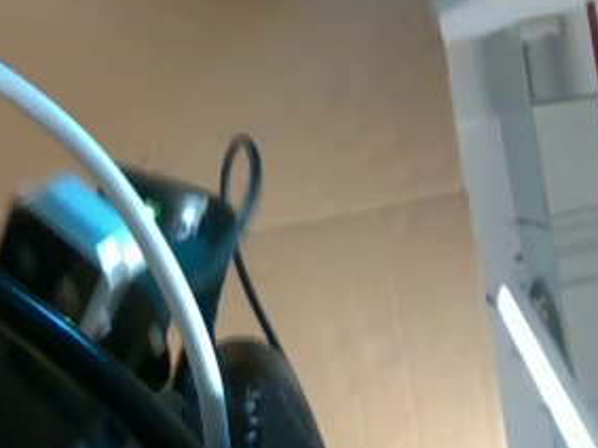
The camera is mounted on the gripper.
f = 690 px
Which is the more faraway one, point (70, 408) or point (85, 47)?
Point (85, 47) lies farther out.

what is distance of point (556, 442) to the camera
The depth is 3.766 meters.

Quick one: depth of point (41, 146)?
I'd say 0.855 meters.

How much further away from here is point (575, 381) than point (337, 106)?
About 2.428 meters further away.

Distance of point (199, 241) from camera < 0.2 meters?
no

